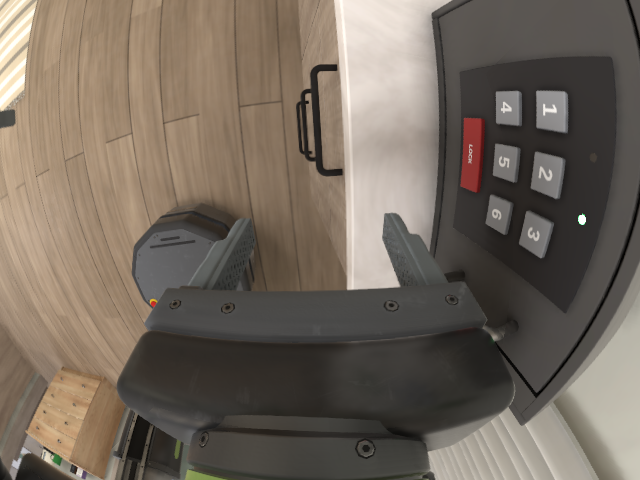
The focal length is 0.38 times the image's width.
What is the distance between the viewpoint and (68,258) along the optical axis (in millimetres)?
935

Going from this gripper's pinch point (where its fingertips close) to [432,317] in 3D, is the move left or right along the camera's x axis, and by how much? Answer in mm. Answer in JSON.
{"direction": "right", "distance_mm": 34}

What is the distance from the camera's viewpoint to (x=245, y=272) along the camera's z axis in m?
0.86

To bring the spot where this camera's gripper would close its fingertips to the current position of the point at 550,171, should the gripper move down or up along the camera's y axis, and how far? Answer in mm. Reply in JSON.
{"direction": "up", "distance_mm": 38}

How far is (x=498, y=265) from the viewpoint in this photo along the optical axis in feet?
0.60

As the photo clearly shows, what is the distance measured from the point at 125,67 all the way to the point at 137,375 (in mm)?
1281

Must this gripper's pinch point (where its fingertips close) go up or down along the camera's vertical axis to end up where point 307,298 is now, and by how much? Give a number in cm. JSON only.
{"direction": "down", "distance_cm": 2.6}

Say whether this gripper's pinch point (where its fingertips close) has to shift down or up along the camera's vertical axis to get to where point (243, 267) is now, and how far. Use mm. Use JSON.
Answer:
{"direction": "down", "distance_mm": 24}

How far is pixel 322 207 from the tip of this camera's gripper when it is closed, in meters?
0.48

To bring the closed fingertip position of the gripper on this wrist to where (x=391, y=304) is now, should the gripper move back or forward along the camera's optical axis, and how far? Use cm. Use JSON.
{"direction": "back", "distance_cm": 9.4}

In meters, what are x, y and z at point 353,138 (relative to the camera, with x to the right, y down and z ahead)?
(0.035, -0.105, 0.239)

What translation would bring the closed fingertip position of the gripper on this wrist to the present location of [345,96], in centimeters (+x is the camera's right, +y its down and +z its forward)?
(2.8, -14.3, 6.3)

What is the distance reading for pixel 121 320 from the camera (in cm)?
116.2

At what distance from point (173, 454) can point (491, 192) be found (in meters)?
0.76

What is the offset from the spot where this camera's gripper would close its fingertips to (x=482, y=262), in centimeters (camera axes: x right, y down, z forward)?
(16.2, 3.0, 4.1)

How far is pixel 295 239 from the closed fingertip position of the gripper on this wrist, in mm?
950

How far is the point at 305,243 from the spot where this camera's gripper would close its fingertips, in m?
0.96

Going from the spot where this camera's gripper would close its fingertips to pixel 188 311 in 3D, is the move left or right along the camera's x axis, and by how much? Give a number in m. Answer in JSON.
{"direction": "left", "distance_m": 0.041}

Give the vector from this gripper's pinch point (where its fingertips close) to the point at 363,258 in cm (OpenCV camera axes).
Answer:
(5.5, 3.1, 13.7)

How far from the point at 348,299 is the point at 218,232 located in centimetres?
80.6
